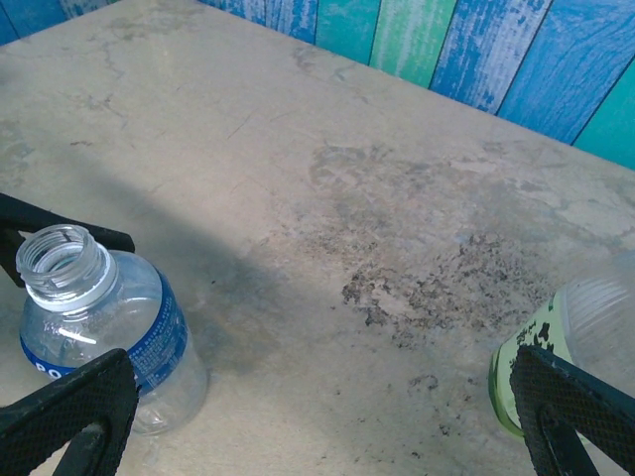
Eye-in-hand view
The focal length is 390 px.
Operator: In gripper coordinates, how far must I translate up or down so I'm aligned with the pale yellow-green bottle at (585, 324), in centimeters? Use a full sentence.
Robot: The up/down move of the end effector in its own frame that lines it up with the pale yellow-green bottle at (585, 324) is 3.7 cm down.
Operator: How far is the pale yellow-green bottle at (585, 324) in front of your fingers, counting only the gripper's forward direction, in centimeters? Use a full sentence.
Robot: Along the tool axis, the pale yellow-green bottle at (585, 324) sits beyond the tool tip by 6.1 cm.
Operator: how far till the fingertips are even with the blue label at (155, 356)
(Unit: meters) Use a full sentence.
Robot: The forward offset of the blue label at (155, 356) from the gripper's fingertips along the approach axis is 0.061 m.
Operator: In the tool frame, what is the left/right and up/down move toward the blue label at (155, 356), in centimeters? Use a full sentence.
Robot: The alignment correction needed for the blue label at (155, 356) in the gripper frame is 7.7 cm left and 5.8 cm down.
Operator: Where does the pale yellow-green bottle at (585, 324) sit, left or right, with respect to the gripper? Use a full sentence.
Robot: With the gripper as reference, the pale yellow-green bottle at (585, 324) sits to the right.
